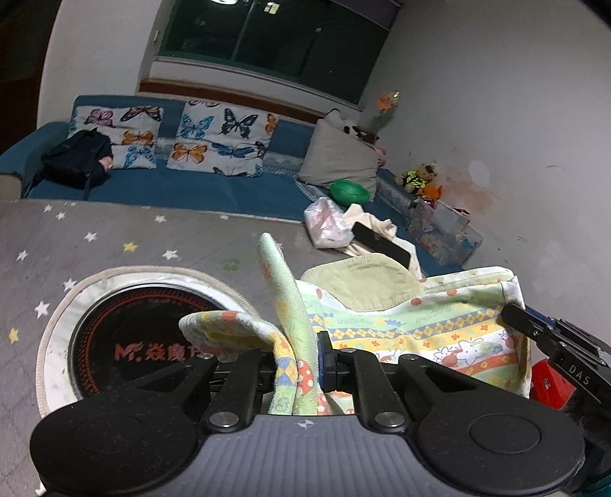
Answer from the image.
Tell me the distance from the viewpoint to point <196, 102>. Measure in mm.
1450 mm
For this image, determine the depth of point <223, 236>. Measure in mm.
528 mm
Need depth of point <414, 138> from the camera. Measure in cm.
205.1 cm
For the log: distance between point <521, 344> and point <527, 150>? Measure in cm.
171.9 cm
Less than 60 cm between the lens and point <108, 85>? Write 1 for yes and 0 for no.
0
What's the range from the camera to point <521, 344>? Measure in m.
0.215 m
